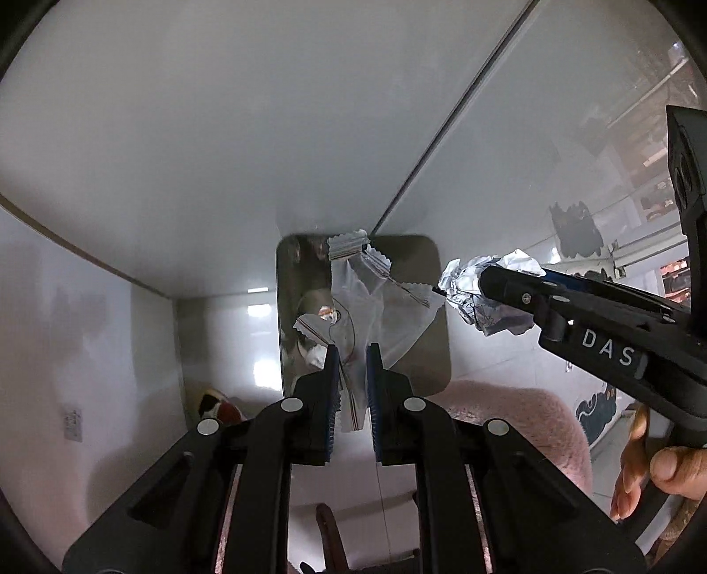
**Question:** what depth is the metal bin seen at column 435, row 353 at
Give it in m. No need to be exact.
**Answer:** 0.30

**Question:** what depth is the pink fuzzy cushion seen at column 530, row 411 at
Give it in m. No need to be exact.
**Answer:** 0.68

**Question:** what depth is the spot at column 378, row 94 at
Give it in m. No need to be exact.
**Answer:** 0.12

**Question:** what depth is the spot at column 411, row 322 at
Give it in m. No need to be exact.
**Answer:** 0.13

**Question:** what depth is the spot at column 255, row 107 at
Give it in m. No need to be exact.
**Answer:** 0.12

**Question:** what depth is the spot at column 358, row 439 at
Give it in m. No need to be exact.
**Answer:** 0.59

